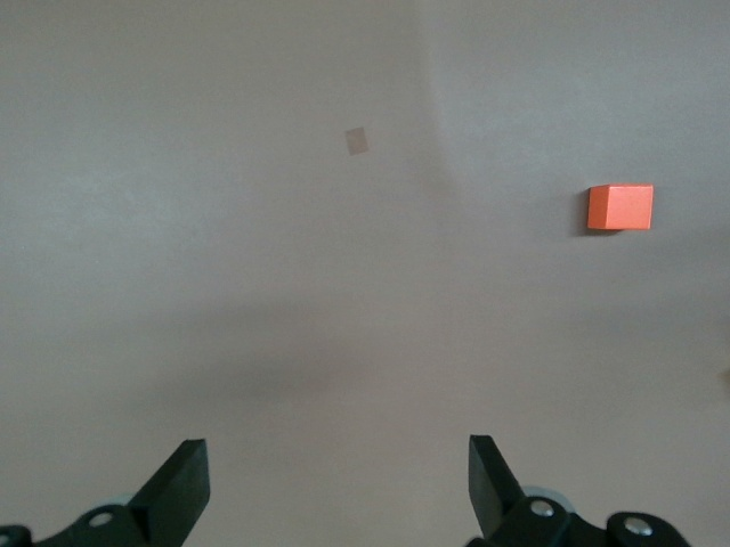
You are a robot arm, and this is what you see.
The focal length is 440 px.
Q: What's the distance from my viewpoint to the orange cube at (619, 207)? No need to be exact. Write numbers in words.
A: forty-eight centimetres
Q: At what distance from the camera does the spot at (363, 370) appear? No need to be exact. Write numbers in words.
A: fifty-eight centimetres
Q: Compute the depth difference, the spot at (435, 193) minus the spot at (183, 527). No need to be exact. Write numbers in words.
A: forty-one centimetres
